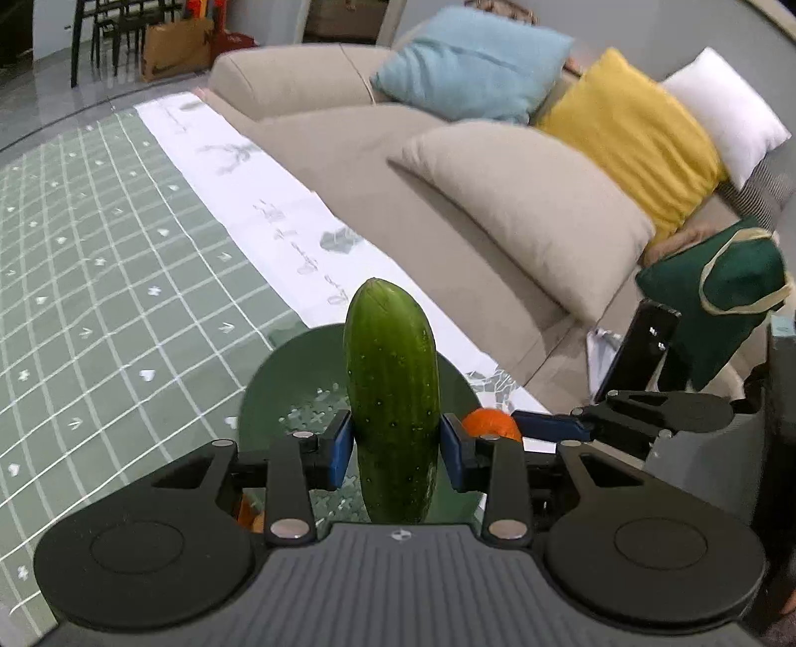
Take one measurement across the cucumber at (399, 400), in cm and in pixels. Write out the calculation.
Real size ~ 3.1 cm
Endpoints: (350, 404), (439, 397)
Size in the image = sqrt((439 - 350)**2 + (404 - 397)**2) = 89 px
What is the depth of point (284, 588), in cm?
4.6
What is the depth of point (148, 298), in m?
0.347
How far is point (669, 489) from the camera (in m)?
0.060
